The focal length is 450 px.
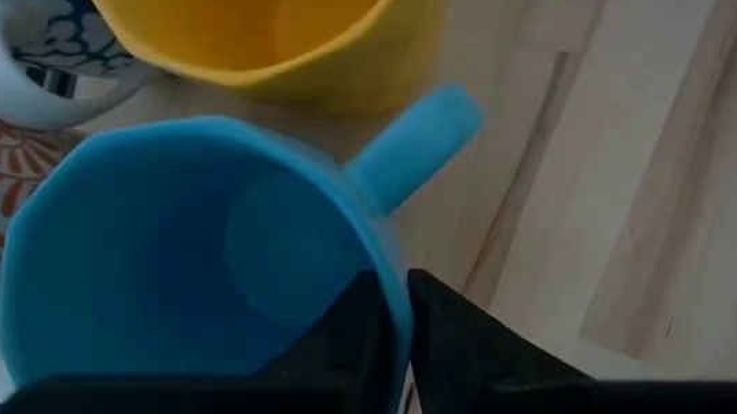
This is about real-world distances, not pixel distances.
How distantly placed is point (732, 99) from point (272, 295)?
212mm

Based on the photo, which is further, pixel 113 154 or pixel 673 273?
pixel 673 273

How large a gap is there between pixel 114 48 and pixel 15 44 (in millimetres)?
32

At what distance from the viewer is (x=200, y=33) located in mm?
136

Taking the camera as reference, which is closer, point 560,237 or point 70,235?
point 70,235

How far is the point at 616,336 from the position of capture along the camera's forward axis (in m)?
0.21

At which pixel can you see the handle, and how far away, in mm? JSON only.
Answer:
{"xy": [418, 145], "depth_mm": 101}

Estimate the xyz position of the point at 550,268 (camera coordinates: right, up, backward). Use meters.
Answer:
(0.087, -0.030, -0.213)

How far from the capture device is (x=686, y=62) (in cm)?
20.1

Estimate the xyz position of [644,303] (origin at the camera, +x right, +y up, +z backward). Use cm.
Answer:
(12.7, -4.4, -20.5)

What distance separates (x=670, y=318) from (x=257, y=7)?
0.742 ft

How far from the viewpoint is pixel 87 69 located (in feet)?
0.49

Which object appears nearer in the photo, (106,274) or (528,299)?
(106,274)

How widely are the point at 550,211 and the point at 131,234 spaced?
0.583 feet

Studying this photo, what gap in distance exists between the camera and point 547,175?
213mm

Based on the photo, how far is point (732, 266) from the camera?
0.650ft

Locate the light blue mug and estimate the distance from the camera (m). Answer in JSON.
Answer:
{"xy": [179, 255], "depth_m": 0.132}

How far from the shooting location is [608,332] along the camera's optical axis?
208 mm

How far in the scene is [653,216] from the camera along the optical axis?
204 millimetres
